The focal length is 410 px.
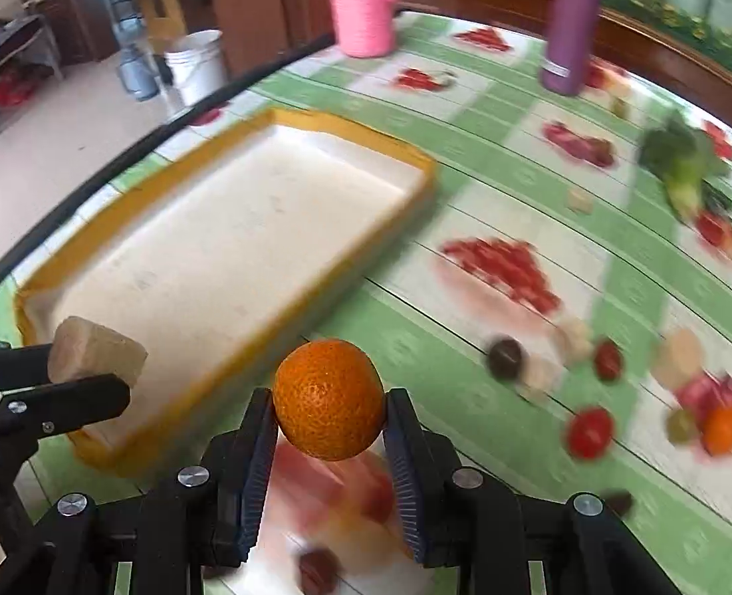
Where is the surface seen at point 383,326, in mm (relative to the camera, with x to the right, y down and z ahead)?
(11, 18, 257)

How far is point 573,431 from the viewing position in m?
0.200

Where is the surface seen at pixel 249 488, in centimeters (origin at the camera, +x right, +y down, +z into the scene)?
(-2.4, 4.1, 7.8)

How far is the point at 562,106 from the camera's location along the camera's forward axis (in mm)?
416

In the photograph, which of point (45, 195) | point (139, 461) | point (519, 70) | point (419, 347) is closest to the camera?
point (139, 461)

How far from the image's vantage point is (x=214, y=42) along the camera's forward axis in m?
1.544

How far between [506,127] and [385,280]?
0.771 ft

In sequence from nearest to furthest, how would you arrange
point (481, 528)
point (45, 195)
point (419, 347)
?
point (481, 528) < point (419, 347) < point (45, 195)

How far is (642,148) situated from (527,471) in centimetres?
33.6

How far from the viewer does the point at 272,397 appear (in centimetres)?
11.2

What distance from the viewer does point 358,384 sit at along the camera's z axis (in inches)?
4.19

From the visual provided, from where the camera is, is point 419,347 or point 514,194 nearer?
point 419,347

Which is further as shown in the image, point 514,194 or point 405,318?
point 514,194

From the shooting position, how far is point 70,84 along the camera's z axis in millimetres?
2384

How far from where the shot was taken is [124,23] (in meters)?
3.093

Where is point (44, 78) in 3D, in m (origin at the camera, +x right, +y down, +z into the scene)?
(-3.032, -2.143, 2.599)

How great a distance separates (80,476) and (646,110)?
28.01 inches

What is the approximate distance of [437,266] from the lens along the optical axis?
28.1cm

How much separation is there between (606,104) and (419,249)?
0.380 metres

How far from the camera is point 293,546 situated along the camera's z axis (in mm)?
183

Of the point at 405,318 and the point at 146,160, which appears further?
the point at 146,160

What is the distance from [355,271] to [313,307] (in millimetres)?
37

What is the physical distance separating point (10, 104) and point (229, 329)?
421.1 cm
